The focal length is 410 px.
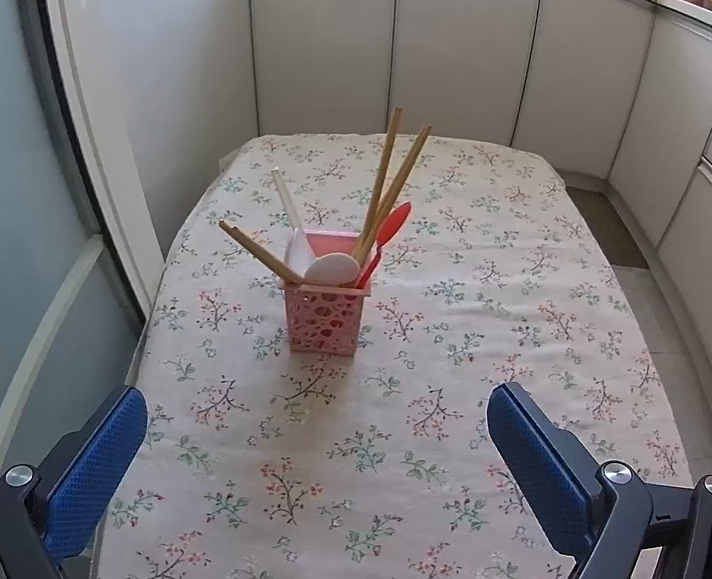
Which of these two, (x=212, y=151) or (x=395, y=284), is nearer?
(x=395, y=284)

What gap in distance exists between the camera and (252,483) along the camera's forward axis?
314mm

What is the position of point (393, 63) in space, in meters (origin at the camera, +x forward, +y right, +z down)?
(1.026, 0.116, -0.629)

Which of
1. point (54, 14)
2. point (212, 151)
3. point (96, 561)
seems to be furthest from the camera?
point (212, 151)

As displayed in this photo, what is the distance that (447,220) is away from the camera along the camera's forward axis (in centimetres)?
58.6

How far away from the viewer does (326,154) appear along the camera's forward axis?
0.684 m

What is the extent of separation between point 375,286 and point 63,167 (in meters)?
0.354

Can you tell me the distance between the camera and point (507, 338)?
1.447 feet

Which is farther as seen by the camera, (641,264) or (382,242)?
(641,264)

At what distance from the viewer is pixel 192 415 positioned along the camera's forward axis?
13.75 inches

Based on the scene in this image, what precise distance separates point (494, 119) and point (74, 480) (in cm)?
128.7

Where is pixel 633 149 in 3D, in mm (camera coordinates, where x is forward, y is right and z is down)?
(1046, 908, -429)

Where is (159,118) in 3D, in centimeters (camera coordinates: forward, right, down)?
(60.2, -33.3, -29.2)

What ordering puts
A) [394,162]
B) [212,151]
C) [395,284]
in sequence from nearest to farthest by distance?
1. [395,284]
2. [394,162]
3. [212,151]

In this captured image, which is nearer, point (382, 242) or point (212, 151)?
point (382, 242)

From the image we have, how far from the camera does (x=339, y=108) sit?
1142mm

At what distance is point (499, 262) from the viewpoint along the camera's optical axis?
53.0 cm

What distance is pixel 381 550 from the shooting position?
11.19 inches

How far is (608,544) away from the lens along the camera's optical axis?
2.01 inches

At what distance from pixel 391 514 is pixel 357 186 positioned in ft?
1.562

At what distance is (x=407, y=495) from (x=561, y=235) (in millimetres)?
457

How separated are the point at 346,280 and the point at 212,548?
252mm

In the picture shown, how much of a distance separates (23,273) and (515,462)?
0.322 metres
